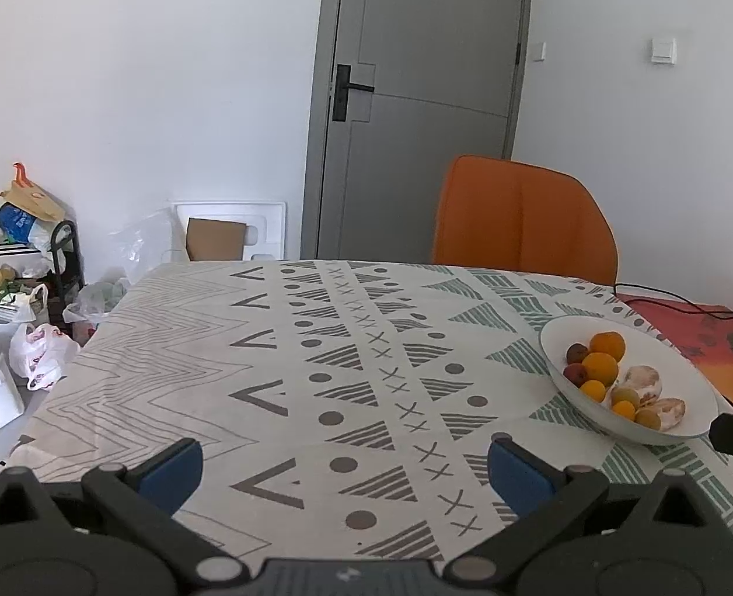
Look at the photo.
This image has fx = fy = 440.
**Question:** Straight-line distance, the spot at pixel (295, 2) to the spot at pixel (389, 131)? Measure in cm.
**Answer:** approximately 67.7 cm

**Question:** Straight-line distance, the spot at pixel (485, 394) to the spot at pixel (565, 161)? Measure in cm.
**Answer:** approximately 141.5 cm

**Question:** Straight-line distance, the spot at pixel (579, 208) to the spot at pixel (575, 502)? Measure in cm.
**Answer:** approximately 101.2 cm

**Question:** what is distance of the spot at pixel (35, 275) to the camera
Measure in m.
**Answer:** approximately 1.385 m

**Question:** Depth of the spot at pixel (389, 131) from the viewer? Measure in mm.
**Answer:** approximately 1710 mm

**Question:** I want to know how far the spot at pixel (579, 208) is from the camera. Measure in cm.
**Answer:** approximately 93.5 cm

